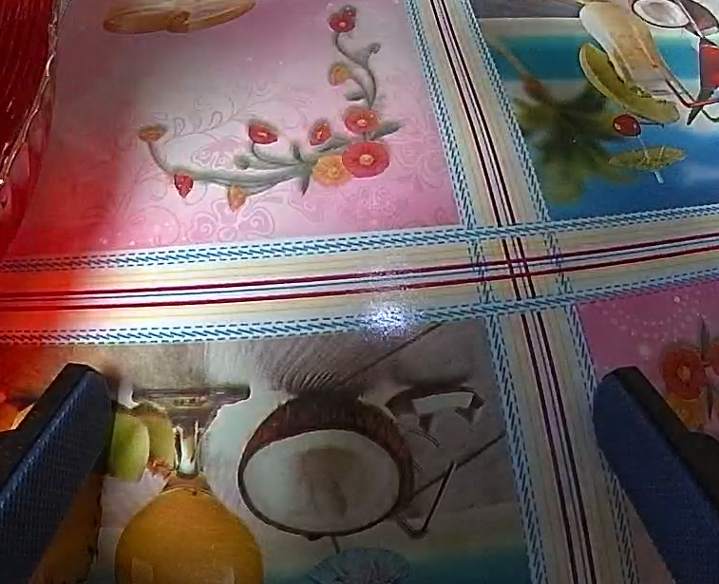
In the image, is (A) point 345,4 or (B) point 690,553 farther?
(A) point 345,4

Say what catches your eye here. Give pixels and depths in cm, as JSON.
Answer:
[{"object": "worktop", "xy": [267, 135], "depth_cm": 15.2}]

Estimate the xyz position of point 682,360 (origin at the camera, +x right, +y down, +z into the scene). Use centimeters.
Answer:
(7.5, 1.9, 12.2)

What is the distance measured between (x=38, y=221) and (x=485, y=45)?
0.474 feet

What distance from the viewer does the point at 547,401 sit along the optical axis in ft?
0.390

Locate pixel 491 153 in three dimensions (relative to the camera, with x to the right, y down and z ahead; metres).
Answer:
(0.035, -0.036, 0.150)

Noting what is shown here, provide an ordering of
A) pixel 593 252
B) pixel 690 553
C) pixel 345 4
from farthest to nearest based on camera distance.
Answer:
1. pixel 345 4
2. pixel 593 252
3. pixel 690 553

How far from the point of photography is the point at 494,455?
0.114 metres

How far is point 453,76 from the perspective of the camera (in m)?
0.164

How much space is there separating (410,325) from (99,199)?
0.283 ft

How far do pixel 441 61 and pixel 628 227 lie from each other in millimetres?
76

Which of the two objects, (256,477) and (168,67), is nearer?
(256,477)

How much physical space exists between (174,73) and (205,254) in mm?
67

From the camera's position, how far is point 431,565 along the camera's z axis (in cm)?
10.4

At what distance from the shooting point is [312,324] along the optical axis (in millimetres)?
127

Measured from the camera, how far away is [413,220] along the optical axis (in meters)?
0.140

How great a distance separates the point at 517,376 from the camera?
0.122m

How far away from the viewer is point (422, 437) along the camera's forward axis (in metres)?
0.116
